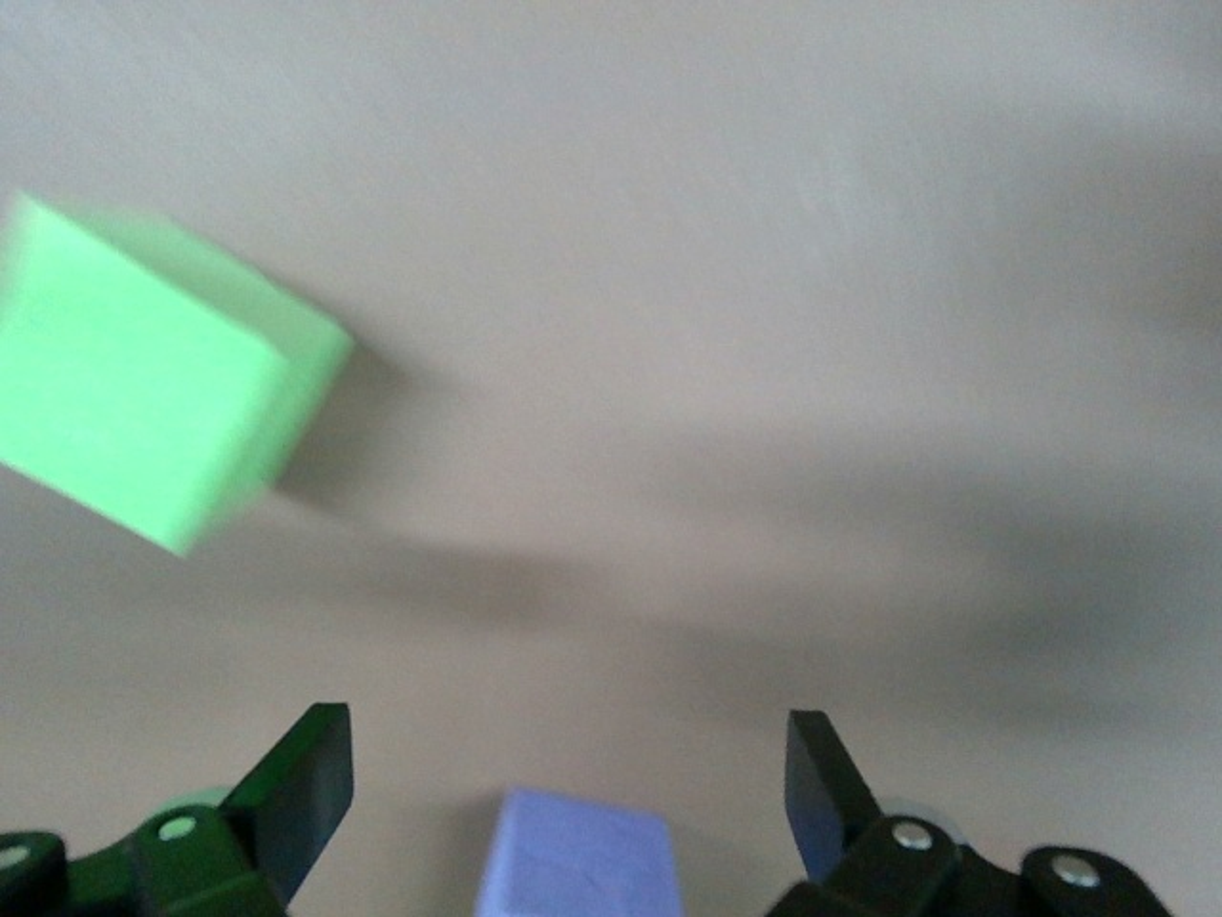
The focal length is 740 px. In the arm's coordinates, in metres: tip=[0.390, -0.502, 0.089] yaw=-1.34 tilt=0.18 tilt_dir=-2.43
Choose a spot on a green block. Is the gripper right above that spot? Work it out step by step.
Green block: pixel (167, 377)
Going straight down, the gripper lands at: (564, 579)
Error right in the picture ~ -0.091 m
Error up in the picture ~ 0.081 m
Picture right, in the arm's axes = (cos(yaw), sin(yaw)) = (cos(-1.34), sin(-1.34)) = (0.229, -0.973)
Picture up, in the arm's axes = (-sin(yaw), cos(yaw)) = (0.973, 0.229)
Move = error right * picture right + error up * picture up = -0.091 * (0.229, -0.973) + 0.081 * (0.973, 0.229) = (0.058, 0.107) m
Target = tip + move = (0.390, -0.502) + (0.058, 0.107) = (0.448, -0.395) m
Distance to move = sqrt(0.058**2 + 0.107**2) = 0.122 m
Lined up (within 0.02 m)? 0.122 >= 0.02, so no
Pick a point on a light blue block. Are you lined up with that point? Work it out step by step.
Light blue block: pixel (569, 858)
Going straight down, the gripper lands at: (564, 579)
Error right in the picture ~ -0.001 m
Error up in the picture ~ -0.089 m
Picture right, in the arm's axes = (cos(yaw), sin(yaw)) = (cos(-1.34), sin(-1.34)) = (0.229, -0.973)
Picture up, in the arm's axes = (-sin(yaw), cos(yaw)) = (0.973, 0.229)
Move = error right * picture right + error up * picture up = -0.001 * (0.229, -0.973) + (-0.089) * (0.973, 0.229) = (-0.087, -0.019) m
Target = tip + move = (0.390, -0.502) + (-0.087, -0.019) = (0.303, -0.521) m
Distance to move = sqrt((-0.087)**2 + (-0.019)**2) = 0.089 m
Lined up (within 0.02 m)? 0.089 >= 0.02, so no
